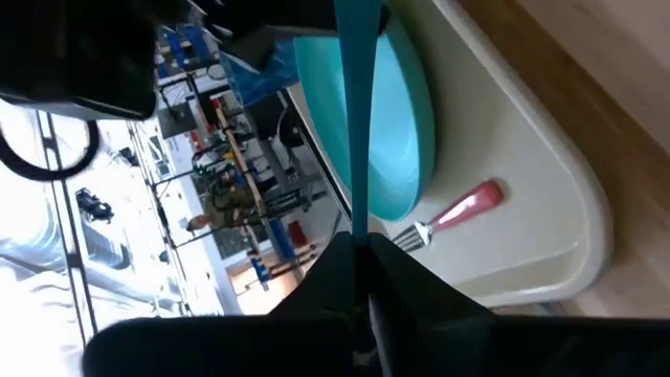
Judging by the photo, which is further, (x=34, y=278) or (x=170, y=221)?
(x=170, y=221)

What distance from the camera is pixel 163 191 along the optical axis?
3.611 m

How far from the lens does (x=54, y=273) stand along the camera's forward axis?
2.759m

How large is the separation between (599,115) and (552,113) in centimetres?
2.4

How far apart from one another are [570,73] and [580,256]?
0.098m

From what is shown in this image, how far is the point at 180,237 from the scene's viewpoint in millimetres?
3616

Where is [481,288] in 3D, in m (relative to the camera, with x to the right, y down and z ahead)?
(0.126, 0.085, 0.296)

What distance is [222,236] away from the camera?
3694 millimetres

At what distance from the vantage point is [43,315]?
100.34 inches

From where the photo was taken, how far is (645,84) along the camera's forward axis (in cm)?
13.8

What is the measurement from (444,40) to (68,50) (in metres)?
0.213

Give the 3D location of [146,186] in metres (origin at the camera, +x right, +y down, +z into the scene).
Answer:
(-2.028, -0.045, 3.573)

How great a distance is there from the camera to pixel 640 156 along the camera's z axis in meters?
0.150

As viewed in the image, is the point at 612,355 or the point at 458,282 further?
the point at 458,282

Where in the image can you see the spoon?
[354,115]

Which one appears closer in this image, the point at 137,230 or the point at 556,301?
the point at 556,301

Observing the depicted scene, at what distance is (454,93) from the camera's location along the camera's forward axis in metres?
0.243

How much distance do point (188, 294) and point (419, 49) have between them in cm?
392.4
